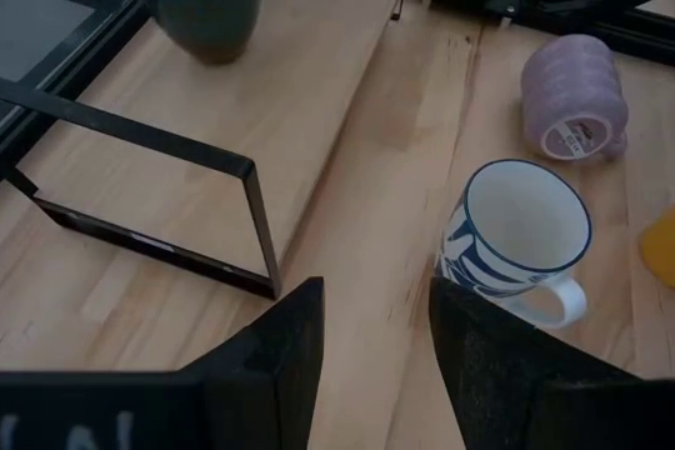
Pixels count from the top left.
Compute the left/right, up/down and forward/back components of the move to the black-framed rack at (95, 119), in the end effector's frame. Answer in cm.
Left 12.2 cm, then up 4.0 cm, then forward 8.8 cm

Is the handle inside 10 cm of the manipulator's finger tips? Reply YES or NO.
NO

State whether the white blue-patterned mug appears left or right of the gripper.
Right

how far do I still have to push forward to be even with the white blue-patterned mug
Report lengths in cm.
14.3 cm

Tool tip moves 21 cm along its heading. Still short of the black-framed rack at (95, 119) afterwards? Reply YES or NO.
NO

